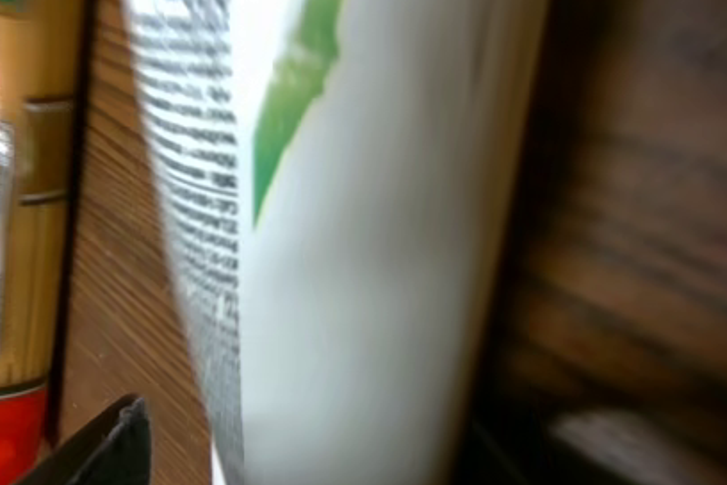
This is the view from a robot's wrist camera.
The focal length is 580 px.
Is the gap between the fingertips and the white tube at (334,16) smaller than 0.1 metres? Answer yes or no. Yes.
